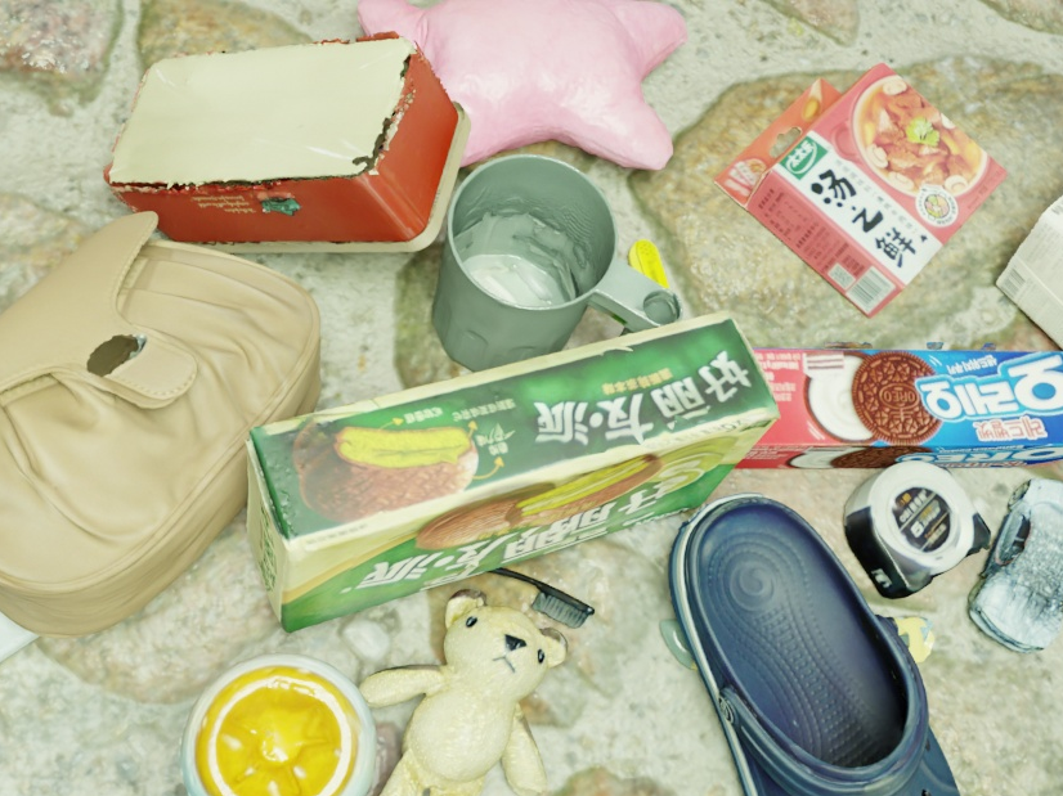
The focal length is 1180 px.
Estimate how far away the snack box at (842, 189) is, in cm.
69.8
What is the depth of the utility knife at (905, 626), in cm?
62.7
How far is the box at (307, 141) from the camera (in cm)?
58.5
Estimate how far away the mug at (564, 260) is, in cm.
61.1
